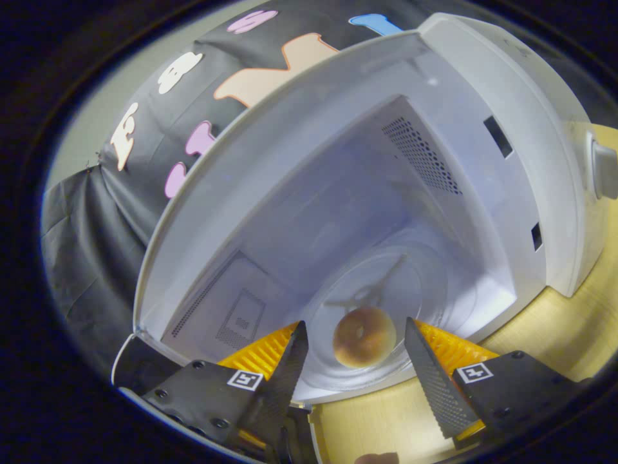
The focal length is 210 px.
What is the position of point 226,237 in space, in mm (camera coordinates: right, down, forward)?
(-37, 3, 89)

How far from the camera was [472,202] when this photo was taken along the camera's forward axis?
80 mm

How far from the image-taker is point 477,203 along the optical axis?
75mm

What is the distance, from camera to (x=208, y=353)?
0.17 metres

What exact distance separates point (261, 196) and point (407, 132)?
0.08m

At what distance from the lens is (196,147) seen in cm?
50.6

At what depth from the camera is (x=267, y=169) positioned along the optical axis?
7.6 cm

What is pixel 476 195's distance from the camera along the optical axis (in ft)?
0.24

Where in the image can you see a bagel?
(364, 336)

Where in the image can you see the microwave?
(556, 161)

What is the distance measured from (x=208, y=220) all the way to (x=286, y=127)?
55 mm

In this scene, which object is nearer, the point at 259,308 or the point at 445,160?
the point at 445,160

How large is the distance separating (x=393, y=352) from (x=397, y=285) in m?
0.09

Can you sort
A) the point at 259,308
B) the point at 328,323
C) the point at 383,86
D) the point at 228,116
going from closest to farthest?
the point at 383,86, the point at 328,323, the point at 259,308, the point at 228,116

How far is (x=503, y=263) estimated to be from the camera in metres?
0.09

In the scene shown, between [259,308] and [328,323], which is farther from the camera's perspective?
[259,308]

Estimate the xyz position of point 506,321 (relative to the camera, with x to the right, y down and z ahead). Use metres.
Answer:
(0.168, 0.092, 0.102)

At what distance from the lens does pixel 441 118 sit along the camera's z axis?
0.06m

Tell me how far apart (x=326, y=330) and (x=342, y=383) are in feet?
0.29
